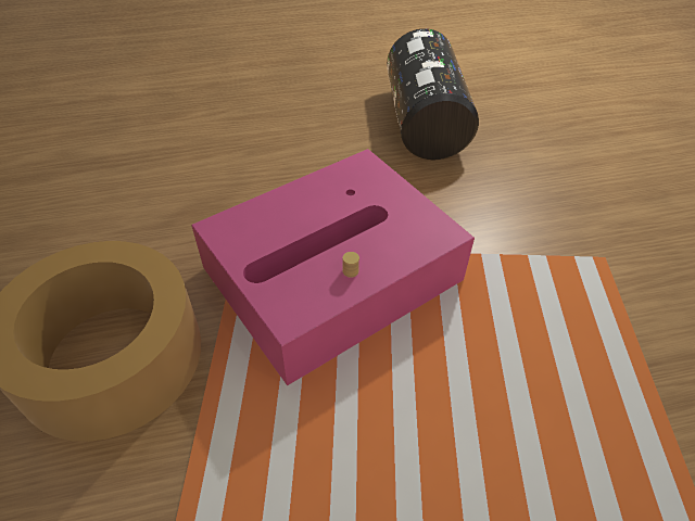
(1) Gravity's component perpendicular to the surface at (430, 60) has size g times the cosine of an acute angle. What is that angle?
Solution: 5 deg
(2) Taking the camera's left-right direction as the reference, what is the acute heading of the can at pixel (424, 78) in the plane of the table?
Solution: 87 deg
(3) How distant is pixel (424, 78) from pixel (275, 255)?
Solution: 21 cm
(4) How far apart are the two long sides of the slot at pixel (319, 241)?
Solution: 2 cm
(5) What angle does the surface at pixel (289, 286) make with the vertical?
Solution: 90 deg
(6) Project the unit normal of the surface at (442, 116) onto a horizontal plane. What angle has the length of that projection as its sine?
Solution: 90 deg
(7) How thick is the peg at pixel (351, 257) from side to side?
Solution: 1 cm
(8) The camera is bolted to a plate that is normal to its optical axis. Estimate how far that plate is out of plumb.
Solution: 48 deg
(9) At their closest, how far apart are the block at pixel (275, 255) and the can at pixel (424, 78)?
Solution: 5 cm
